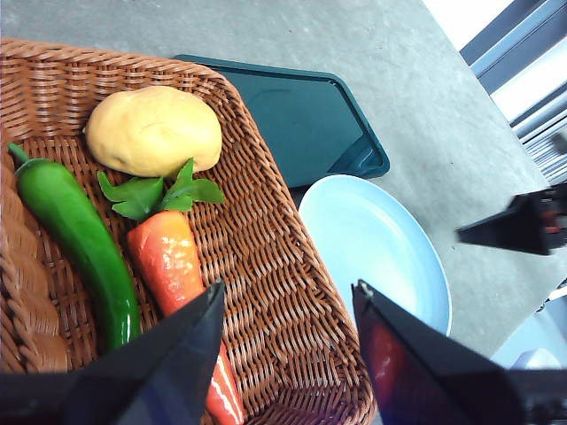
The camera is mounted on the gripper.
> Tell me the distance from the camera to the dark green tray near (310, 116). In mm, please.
490
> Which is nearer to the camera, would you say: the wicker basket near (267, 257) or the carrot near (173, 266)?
carrot
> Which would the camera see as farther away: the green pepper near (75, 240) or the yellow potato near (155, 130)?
yellow potato
